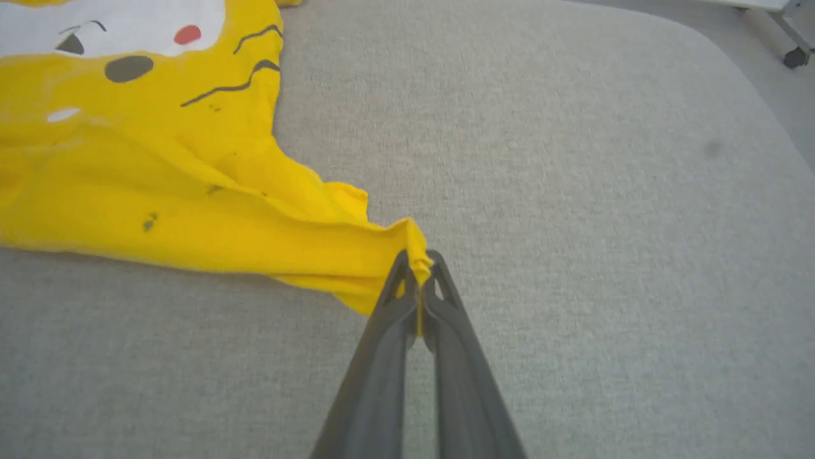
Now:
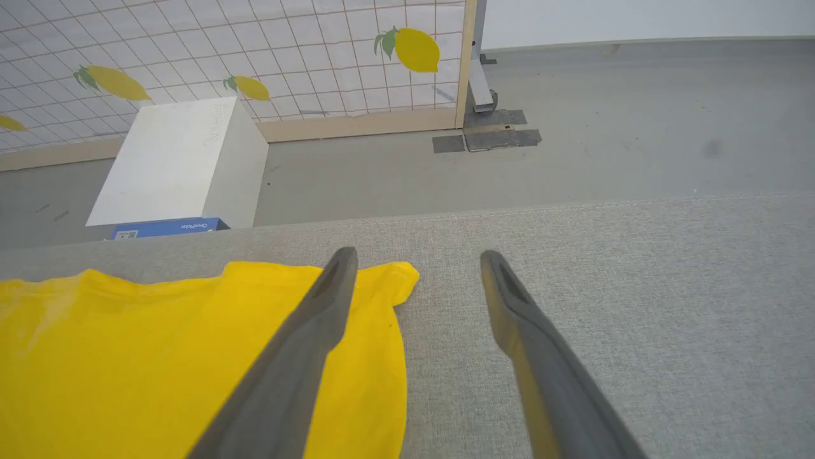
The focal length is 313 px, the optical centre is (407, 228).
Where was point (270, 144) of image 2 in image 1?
hidden
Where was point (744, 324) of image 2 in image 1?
[548, 28]
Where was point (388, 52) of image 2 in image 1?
out of view
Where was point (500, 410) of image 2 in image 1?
[359, 37]
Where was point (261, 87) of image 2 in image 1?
out of view
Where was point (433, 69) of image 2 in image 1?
out of view
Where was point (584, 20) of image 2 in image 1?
out of view
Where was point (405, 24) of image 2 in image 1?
out of view
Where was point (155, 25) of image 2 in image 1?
out of view
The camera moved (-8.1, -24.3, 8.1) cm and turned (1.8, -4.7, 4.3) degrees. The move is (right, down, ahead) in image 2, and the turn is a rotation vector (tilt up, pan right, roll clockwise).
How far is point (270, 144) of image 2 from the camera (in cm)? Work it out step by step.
Match in image 1: hidden, so can't triangulate
Estimated depth ≈ 76.9 cm
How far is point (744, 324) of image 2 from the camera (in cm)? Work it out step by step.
Match in image 1: (548, 28)
Lens distortion: too large to triangulate
Estimated depth ≈ 19.1 cm
